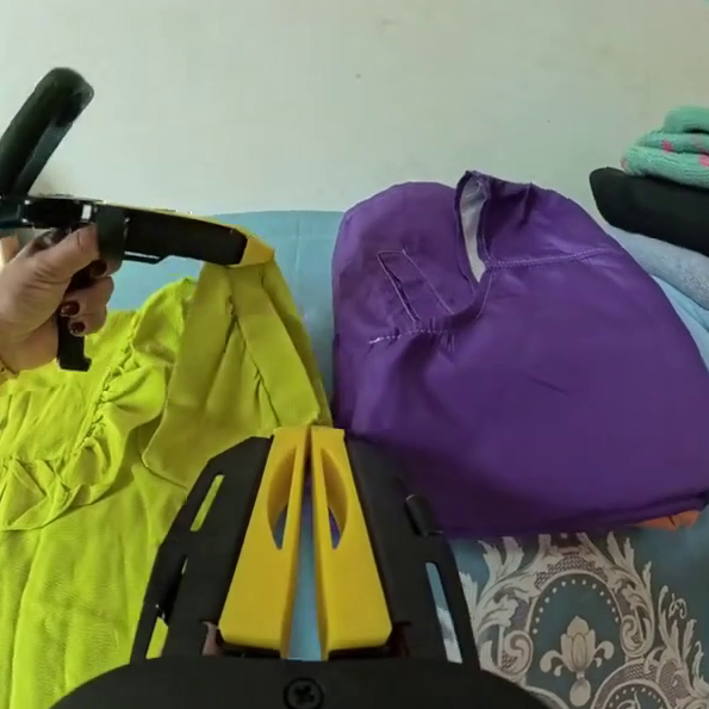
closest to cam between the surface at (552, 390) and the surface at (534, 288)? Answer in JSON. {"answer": "surface at (552, 390)"}
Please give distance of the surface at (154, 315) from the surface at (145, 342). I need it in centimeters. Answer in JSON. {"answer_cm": 3.6}
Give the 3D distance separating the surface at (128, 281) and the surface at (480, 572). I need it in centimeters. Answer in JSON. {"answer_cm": 64.8}
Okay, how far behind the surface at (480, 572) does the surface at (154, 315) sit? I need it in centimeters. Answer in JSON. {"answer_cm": 14.9}
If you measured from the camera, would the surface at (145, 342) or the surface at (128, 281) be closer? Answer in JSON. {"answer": "surface at (145, 342)"}
